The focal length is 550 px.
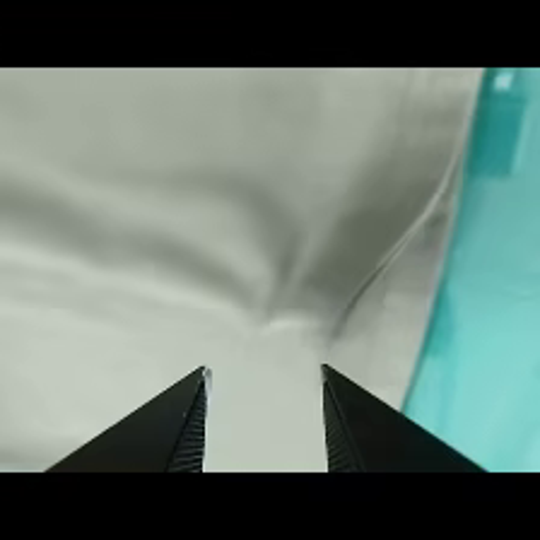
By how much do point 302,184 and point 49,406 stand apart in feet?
0.69

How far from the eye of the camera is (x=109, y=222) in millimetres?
245

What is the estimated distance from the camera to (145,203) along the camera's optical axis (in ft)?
0.77

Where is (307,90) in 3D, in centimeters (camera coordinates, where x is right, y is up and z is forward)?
(2.6, 7.4, 19.6)

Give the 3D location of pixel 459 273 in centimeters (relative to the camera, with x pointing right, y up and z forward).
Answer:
(9.2, 1.1, 22.6)

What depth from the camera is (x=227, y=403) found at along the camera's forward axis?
29.9 centimetres

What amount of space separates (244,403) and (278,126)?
0.497ft

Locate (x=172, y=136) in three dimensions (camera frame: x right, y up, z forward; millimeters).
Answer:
(-24, 64, 215)

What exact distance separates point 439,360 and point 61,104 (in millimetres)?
196

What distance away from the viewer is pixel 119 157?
0.738 ft

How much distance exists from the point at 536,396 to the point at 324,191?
0.461 feet

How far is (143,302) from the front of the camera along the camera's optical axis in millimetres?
268

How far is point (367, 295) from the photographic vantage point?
0.789ft

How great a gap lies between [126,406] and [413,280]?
175mm

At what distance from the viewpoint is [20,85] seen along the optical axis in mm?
213

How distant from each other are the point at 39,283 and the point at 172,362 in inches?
3.05

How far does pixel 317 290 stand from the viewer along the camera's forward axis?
0.24 metres

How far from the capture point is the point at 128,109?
212 millimetres
